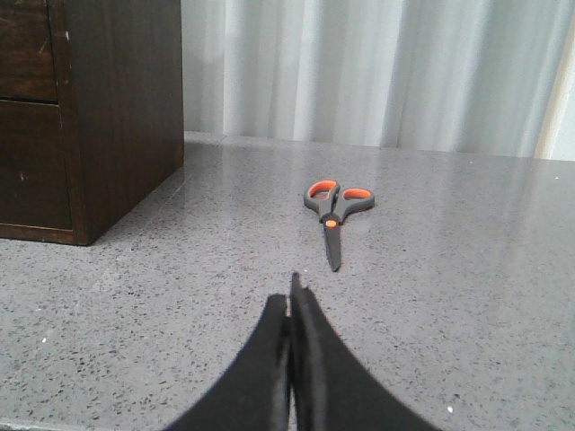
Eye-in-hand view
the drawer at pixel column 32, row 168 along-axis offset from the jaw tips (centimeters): 23
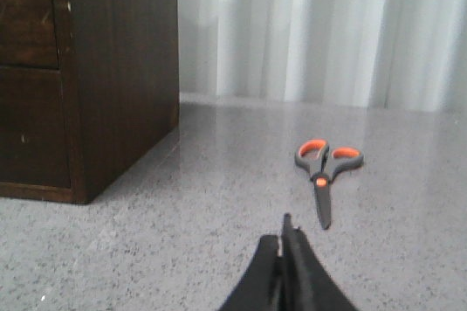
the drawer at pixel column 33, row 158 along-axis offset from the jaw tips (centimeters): 22
